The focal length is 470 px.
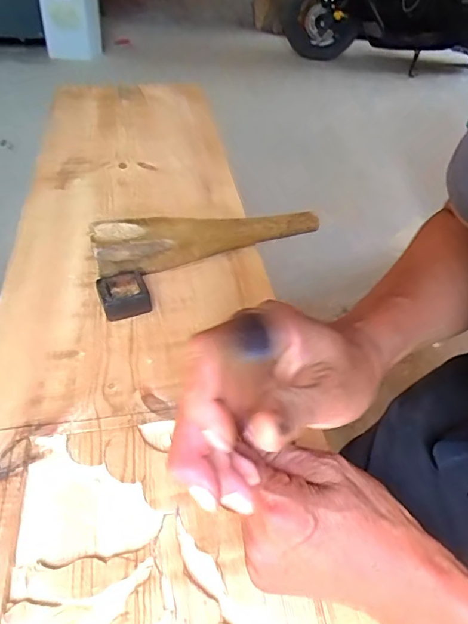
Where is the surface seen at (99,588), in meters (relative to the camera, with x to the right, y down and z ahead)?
(-0.090, 0.184, 0.312)

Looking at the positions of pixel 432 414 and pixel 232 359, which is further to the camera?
pixel 432 414

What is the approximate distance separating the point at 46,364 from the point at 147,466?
0.148 metres

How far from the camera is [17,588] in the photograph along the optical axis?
31.3 centimetres

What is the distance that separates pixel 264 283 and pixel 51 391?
9.96 inches

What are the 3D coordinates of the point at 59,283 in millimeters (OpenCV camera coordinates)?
(-195, -32, 524)

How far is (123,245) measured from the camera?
0.512 metres

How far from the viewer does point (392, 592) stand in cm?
25.1

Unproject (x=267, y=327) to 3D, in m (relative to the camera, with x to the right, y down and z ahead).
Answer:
(0.017, 0.008, 0.235)

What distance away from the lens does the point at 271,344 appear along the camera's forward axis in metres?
0.235

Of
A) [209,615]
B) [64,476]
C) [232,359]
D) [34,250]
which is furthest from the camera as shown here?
[34,250]

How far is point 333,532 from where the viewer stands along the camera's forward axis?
0.247 metres

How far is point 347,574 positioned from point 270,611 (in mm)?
86

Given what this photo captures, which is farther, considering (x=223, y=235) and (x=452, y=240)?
(x=223, y=235)

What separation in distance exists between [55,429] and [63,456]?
2.7cm

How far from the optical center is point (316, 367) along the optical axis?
9.45 inches

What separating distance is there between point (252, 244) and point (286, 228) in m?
0.047

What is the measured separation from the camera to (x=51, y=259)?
0.547m

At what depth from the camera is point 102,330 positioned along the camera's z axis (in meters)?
0.482

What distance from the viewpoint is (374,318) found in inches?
12.28

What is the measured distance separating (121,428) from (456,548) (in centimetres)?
28.6

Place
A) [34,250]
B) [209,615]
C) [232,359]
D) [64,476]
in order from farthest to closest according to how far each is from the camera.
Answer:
1. [34,250]
2. [64,476]
3. [209,615]
4. [232,359]

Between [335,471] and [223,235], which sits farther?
[223,235]
